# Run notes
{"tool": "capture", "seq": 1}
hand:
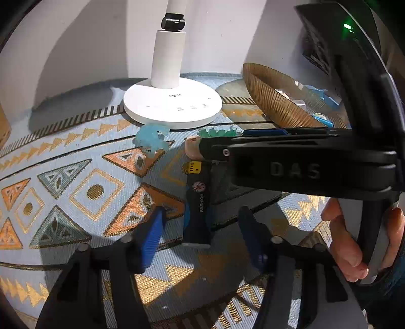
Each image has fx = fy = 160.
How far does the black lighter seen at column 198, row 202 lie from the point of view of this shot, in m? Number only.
0.127
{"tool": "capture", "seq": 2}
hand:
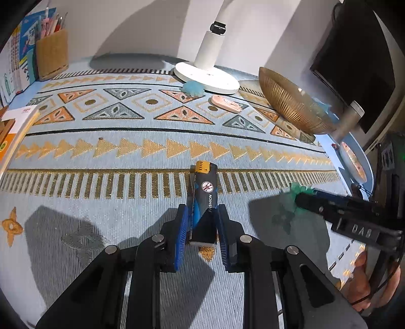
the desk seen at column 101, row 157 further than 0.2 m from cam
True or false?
False
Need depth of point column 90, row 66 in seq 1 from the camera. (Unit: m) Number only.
0.188
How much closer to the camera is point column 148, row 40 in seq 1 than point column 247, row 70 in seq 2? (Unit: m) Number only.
0.205
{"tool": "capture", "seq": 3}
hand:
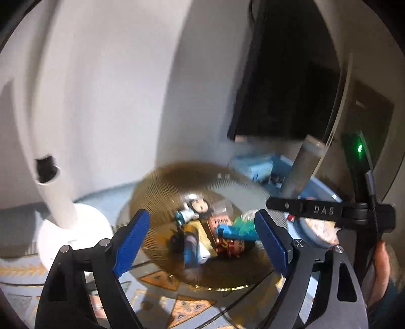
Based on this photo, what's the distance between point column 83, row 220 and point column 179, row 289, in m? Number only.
0.197
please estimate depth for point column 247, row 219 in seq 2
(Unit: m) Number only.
0.143
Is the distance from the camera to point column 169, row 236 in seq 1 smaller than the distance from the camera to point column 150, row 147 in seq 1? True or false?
True
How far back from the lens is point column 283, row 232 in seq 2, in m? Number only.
0.146
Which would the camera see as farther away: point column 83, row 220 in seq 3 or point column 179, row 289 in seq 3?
point column 83, row 220 in seq 3
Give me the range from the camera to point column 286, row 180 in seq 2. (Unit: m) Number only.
0.197
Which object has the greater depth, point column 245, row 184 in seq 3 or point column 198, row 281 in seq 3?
point column 245, row 184 in seq 3
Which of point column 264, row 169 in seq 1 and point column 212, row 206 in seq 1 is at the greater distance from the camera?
point column 212, row 206 in seq 1
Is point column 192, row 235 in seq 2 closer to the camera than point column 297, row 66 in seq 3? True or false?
True
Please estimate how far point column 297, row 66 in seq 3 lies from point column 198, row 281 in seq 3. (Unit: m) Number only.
0.457
